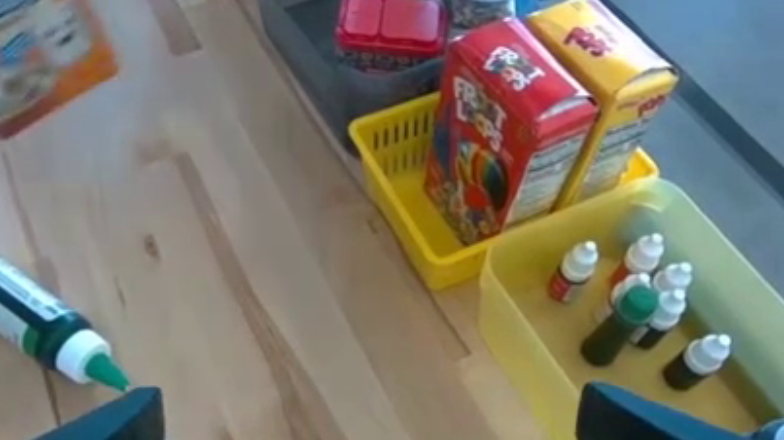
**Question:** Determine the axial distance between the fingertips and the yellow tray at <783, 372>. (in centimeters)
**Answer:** Roughly 19.6 cm.

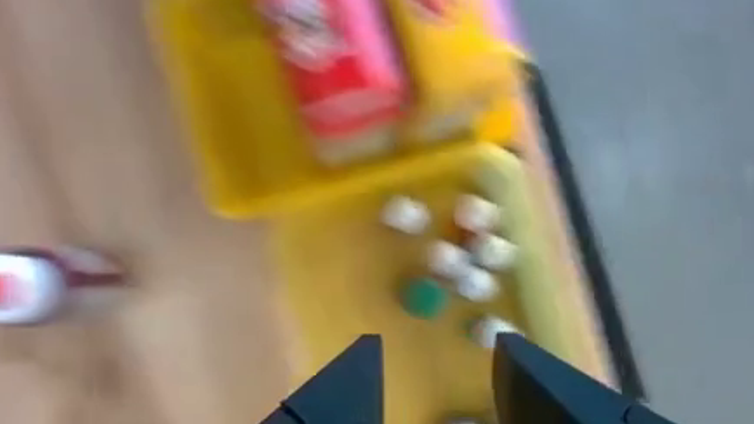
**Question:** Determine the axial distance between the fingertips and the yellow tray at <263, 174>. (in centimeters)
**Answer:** Roughly 22.1 cm.

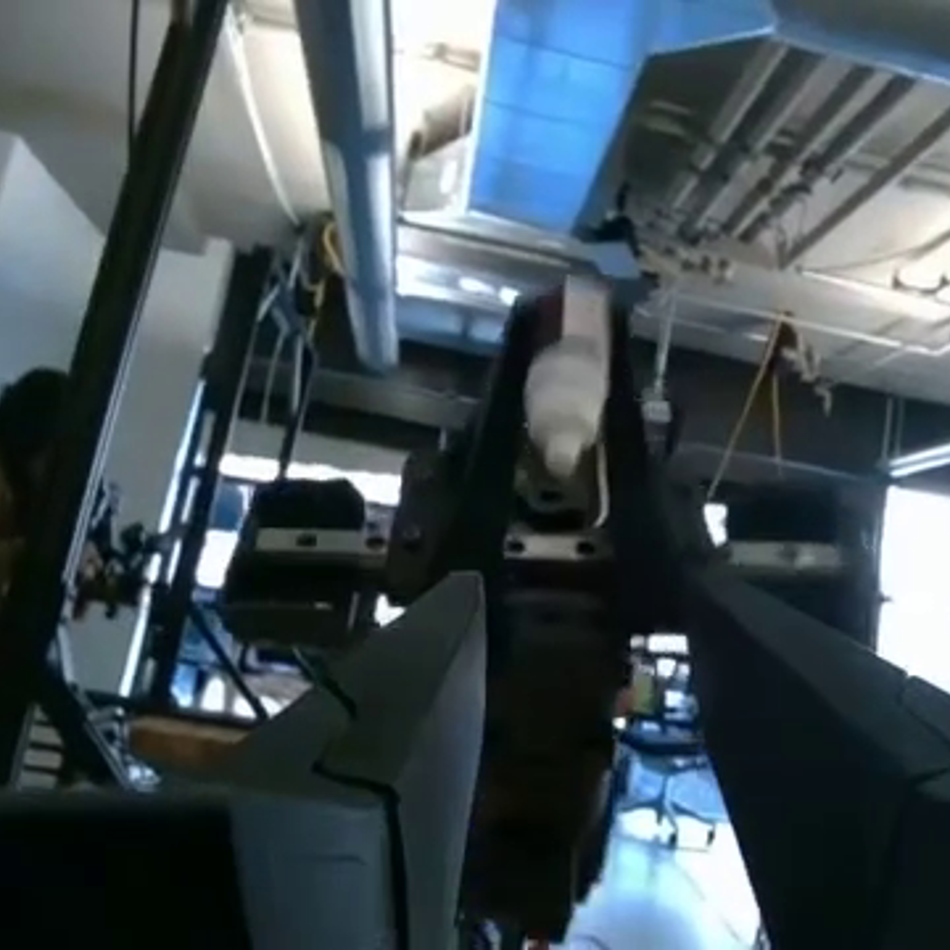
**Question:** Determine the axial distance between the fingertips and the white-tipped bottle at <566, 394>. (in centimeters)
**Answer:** Roughly 8.4 cm.

